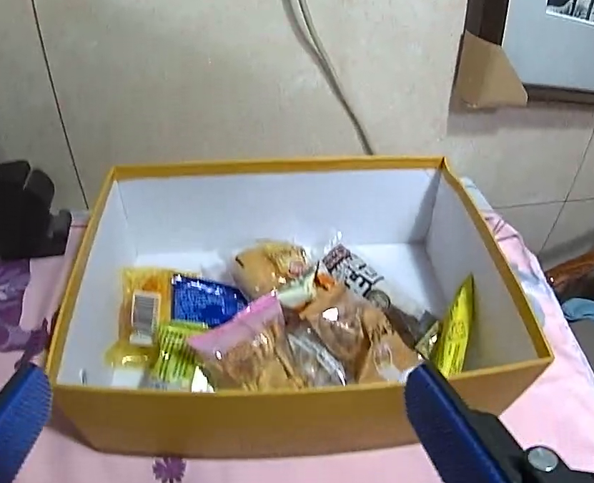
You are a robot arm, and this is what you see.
[request] How far back from the lens is the spot at pixel (427, 162)? Give it in mm.
[reply] 410 millimetres
[request] What distance separates the spot at pixel (212, 187) from the camera? Give it in mm.
[reply] 404 millimetres
[request] How much distance separates the camera from the spot at pixel (300, 383)? Give it in mm.
[reply] 314 millimetres
[request] Which lies at the greater depth: the spot at pixel (139, 184) or the spot at pixel (367, 46)?
[reply] the spot at pixel (367, 46)
[request] How far is the spot at pixel (45, 102) from where the picture was taken? Give it in mm.
[reply] 411 millimetres
[request] What's the depth of the spot at pixel (154, 295) in this frame? Give it in mm.
[reply] 373 millimetres
